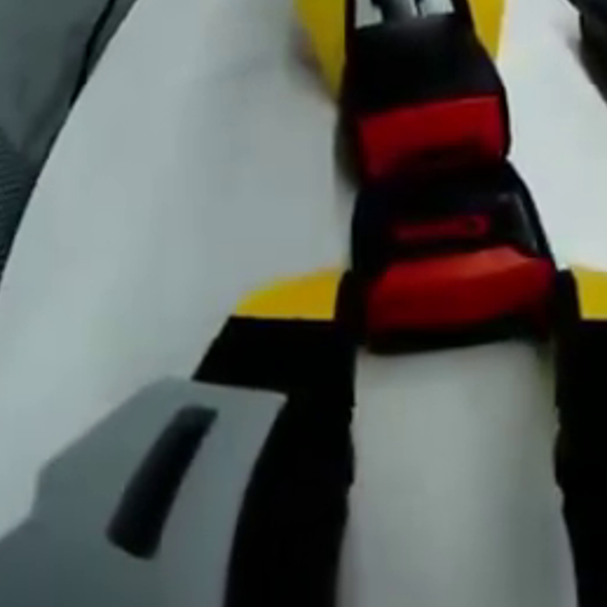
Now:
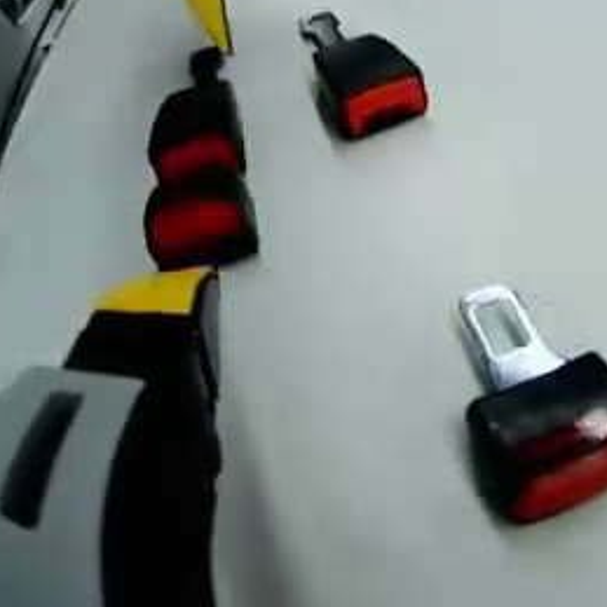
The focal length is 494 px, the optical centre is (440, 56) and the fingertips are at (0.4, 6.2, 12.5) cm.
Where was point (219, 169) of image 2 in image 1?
[478, 142]
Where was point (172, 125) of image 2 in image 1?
[389, 73]
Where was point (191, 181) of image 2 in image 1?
[432, 153]
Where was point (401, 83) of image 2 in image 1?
out of view
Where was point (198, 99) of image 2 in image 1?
[418, 41]
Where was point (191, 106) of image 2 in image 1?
[421, 52]
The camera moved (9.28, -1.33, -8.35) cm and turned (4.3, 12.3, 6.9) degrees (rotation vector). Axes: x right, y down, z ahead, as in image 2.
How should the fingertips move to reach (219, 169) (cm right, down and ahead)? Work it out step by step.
Same point in image 1: (478, 142)
Lens distortion: too large to triangulate
Estimated depth: about 21.2 cm
Right of the camera: about -10.4 cm
Down from the camera: about 5.4 cm
Offset = (right, down, depth) - fingertips = (-10.4, 5.4, 21.2) - (0.4, 6.2, 12.5) = (-10.8, -0.8, 8.7) cm
Between the fingers? no
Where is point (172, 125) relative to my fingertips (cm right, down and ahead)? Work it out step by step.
Same point in image 1: (389, 73)
Lens distortion: too large to triangulate
Estimated depth: about 22.6 cm
Right of the camera: about -13.8 cm
Down from the camera: about 3.6 cm
Offset = (right, down, depth) - fingertips = (-13.8, 3.6, 22.6) - (0.4, 6.2, 12.5) = (-14.2, -2.6, 10.1) cm
Between the fingers? no
